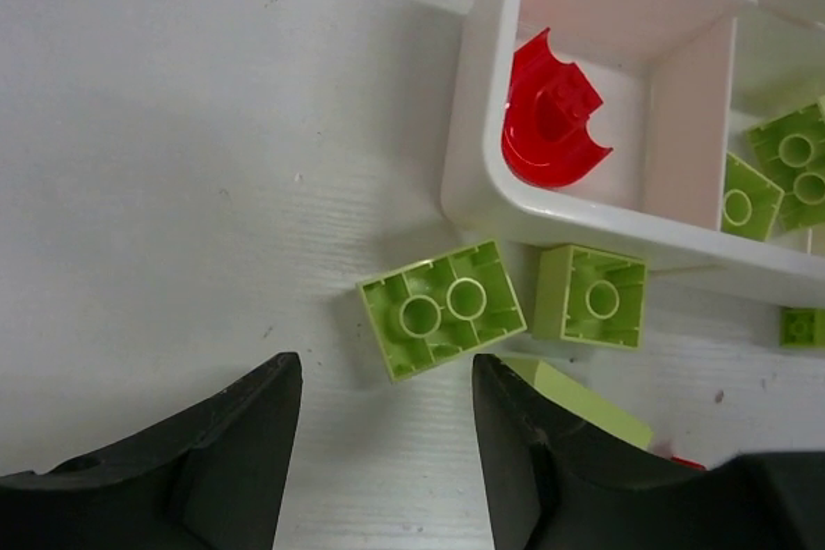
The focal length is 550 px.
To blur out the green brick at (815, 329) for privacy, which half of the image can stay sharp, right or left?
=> left
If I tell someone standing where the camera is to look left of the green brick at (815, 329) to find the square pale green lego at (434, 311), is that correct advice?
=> yes
